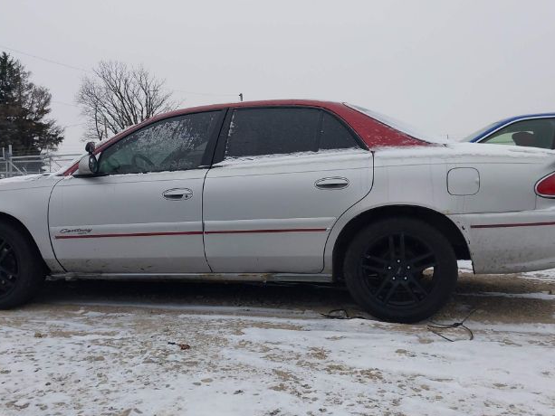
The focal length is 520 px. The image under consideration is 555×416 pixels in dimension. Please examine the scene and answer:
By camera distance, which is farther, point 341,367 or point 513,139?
point 513,139

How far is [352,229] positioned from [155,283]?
2.21 m

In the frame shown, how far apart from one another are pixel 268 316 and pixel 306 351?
2.61 ft

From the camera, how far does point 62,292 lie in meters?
4.69

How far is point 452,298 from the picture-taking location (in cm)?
428

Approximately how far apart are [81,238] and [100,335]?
0.92m

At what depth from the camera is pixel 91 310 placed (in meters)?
4.01

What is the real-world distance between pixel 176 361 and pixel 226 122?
191 centimetres

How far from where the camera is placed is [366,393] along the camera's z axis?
2.48 m

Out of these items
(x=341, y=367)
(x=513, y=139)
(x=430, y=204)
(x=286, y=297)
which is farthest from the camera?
(x=513, y=139)

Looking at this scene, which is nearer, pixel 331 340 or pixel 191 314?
pixel 331 340

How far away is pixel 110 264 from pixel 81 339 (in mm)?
809

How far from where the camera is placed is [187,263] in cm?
385

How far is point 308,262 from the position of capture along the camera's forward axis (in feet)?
12.1

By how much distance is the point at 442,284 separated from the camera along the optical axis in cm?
350

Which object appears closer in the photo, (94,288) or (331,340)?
(331,340)

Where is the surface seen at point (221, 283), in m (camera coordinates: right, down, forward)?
(-0.53, 0.71, 4.87)

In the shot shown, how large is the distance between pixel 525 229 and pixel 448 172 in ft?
2.00

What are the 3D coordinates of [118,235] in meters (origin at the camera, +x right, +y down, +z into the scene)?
(-1.22, 0.21, 3.89)

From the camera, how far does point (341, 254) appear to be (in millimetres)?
3754

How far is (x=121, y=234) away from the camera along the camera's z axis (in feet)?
12.7

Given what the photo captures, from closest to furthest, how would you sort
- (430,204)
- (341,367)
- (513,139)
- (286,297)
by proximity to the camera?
(341,367)
(430,204)
(286,297)
(513,139)

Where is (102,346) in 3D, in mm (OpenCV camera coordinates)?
(-1075, 855, 3119)
